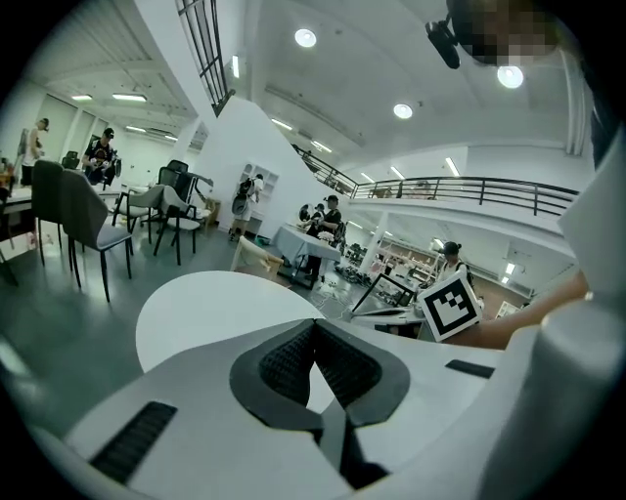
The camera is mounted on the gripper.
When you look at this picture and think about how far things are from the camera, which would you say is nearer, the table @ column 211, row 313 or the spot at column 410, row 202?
The table @ column 211, row 313
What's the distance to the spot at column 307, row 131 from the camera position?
7362mm
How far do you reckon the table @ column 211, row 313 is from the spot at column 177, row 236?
1599mm
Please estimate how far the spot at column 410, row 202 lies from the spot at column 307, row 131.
7160mm
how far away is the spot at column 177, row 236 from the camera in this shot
1302mm
